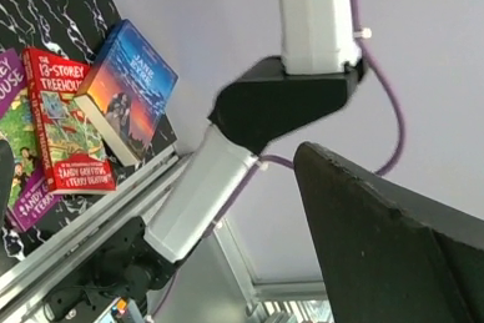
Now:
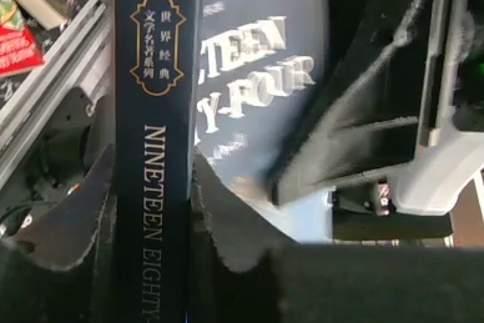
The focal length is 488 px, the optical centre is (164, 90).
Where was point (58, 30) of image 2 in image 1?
[132, 168]
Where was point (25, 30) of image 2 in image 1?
[105, 162]
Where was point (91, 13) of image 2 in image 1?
[165, 160]
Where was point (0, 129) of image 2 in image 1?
[71, 235]
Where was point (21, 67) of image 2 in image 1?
[95, 189]
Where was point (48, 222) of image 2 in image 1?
on the gripper
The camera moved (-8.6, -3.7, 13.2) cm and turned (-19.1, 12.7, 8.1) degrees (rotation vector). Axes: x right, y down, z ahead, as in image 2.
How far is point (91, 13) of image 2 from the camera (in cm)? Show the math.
In image 1: (165, 160)
Lens distortion: small
Corrected for the turn = (165, 160) rotated by (19.1, -12.7, -8.1) degrees = (52, 2)
Parallax in x = 52 - 91 = -39 px
Pixels from centre = 52 - 164 = -112 px
Depth = (focal length × move right - pixels from centre × move ahead) / parallax = (488 × (-8.6) - (-112) × 13.2) / (-39) = (-4196.8 - (-1478.4)) / (-39) = -2718.4 / (-39) = 69.7 cm
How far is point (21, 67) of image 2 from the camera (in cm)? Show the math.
In image 1: (95, 189)
Lens distortion: small
Corrected for the turn = (95, 189) rotated by (19.1, -12.7, -8.1) degrees = (-16, 43)
Parallax in x = -16 - 21 = -37 px
Pixels from centre = -16 - 164 = -180 px
Depth = (focal length × move right - pixels from centre × move ahead) / parallax = (488 × (-8.6) - (-180) × 13.2) / (-37) = (-4196.8 - (-2376)) / (-37) = -1820.8 / (-37) = 49.2 cm
